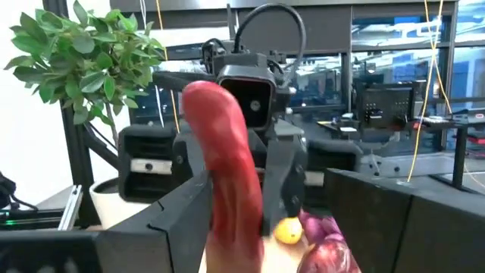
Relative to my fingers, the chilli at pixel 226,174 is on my left.
